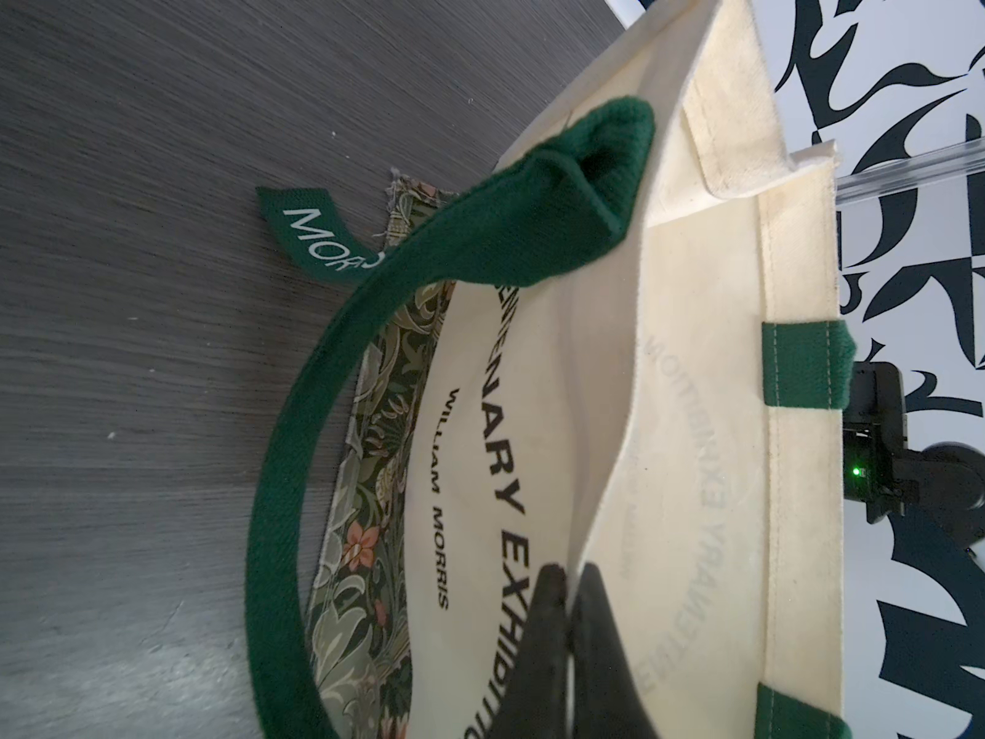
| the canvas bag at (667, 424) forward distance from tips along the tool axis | 118 millimetres |
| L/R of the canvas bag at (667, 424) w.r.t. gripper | right |
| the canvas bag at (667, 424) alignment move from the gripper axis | 61 millimetres right; 38 millimetres down |
